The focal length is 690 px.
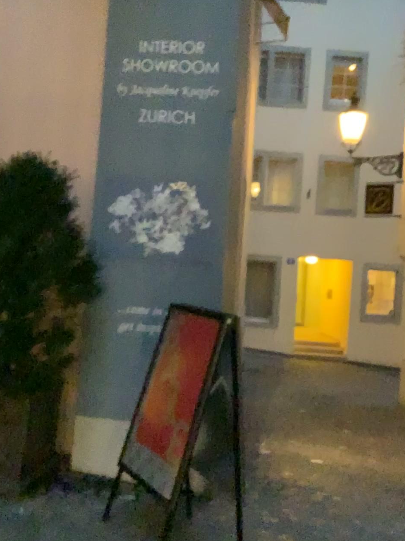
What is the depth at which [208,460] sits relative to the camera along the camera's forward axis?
331cm

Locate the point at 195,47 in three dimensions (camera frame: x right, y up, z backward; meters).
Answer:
(-0.04, 1.36, -4.17)

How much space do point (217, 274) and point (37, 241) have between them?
42.8 inches

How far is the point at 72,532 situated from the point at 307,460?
2276 mm

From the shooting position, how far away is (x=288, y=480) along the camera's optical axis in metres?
4.62

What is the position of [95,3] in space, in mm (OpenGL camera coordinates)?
(-689, 1718, -4378)

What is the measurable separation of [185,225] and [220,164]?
1.40ft

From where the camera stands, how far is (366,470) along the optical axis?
5.01 meters

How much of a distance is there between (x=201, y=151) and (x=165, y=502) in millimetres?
2046

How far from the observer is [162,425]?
10.7 feet

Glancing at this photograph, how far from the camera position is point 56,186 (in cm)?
376

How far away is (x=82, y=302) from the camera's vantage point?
3.95m

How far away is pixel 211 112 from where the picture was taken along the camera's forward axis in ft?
13.6

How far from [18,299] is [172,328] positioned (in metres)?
0.81

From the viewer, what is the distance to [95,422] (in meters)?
4.17

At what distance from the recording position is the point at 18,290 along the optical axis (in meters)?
3.55

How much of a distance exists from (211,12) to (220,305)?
1.79 m

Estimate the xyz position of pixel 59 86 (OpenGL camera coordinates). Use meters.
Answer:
(-0.92, 1.18, -4.40)
